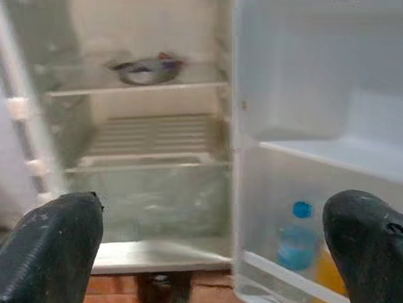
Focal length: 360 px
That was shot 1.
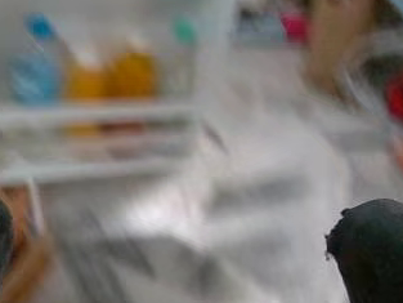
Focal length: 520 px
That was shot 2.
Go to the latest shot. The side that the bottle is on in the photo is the left.
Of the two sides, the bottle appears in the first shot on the right.
